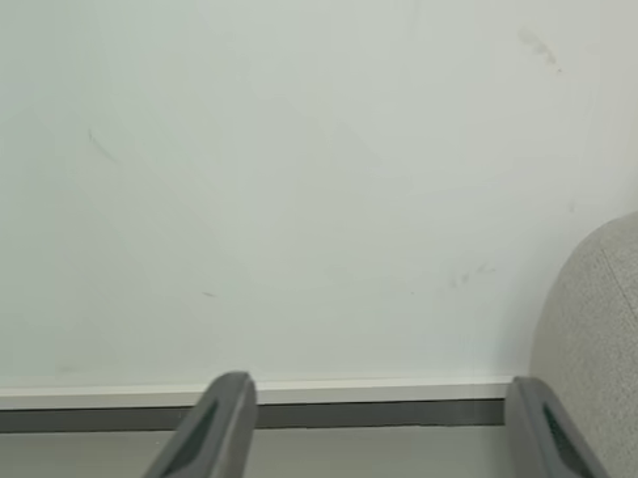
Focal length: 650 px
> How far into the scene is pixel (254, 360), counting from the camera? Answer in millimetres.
Around 759 mm.
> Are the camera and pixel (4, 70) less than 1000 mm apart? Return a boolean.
True
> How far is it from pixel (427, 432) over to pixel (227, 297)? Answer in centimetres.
Around 29.3 cm.
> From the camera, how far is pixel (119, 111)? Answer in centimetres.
Around 66.1 cm.
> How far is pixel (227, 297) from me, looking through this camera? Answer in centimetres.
Around 73.0 cm.
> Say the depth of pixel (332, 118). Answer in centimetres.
Around 63.1 cm.
